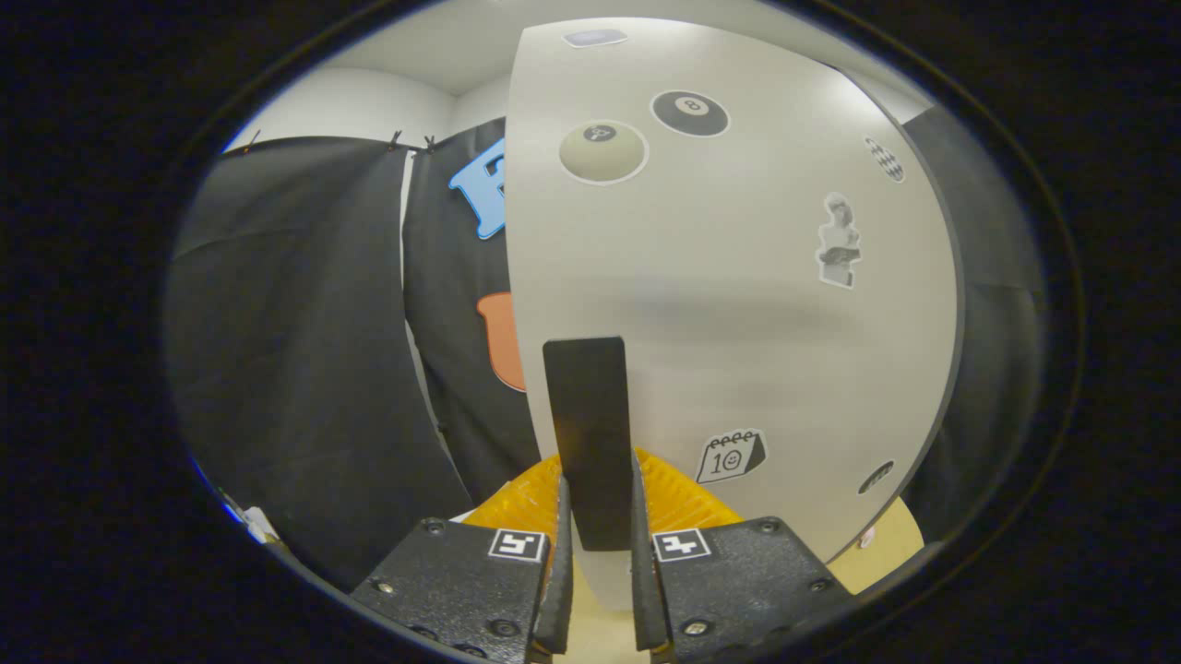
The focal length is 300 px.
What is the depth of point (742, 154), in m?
0.123
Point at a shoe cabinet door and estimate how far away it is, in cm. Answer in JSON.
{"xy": [738, 304], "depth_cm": 14.0}
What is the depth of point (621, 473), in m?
0.123
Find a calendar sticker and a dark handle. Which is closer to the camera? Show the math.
Calendar sticker: at (730, 456), depth ≈ 15.5 cm
Dark handle: at (588, 433), depth ≈ 12.1 cm
Compare the depths: 12.1 < 15.5
Closer: dark handle
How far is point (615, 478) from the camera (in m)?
0.123
